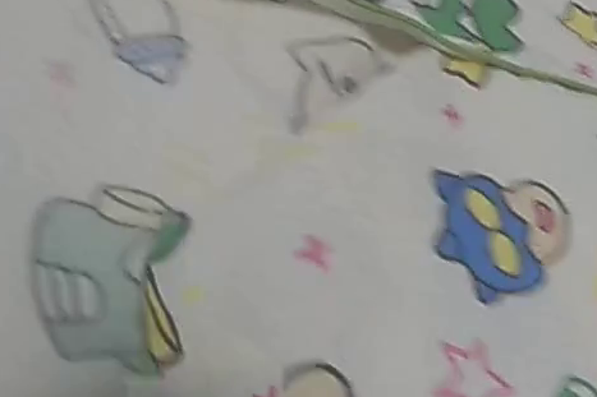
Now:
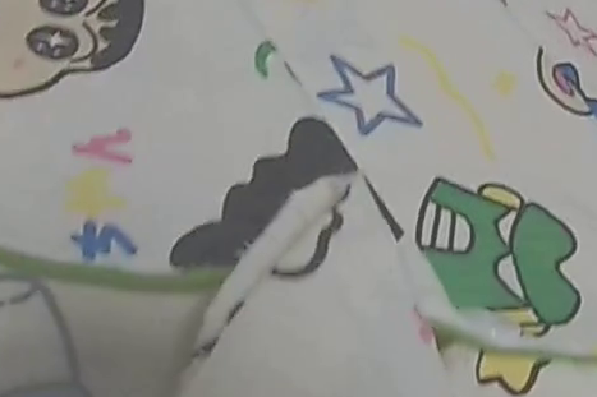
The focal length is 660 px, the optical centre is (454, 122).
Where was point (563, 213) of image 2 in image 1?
out of view
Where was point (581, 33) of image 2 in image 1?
out of view
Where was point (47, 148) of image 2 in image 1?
out of view
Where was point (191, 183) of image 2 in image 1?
out of view
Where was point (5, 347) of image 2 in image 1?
[134, 11]
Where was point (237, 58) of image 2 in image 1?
out of view
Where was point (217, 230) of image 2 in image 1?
out of view
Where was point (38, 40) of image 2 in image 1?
out of view
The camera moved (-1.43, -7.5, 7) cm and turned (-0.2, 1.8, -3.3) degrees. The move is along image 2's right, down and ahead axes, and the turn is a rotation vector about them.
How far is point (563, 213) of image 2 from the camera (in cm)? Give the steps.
In image 1: out of view, so can't triangulate
Depth by eye ~ 18.4 cm
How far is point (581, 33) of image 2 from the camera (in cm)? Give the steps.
In image 1: out of view, so can't triangulate
Depth by eye ~ 26.0 cm
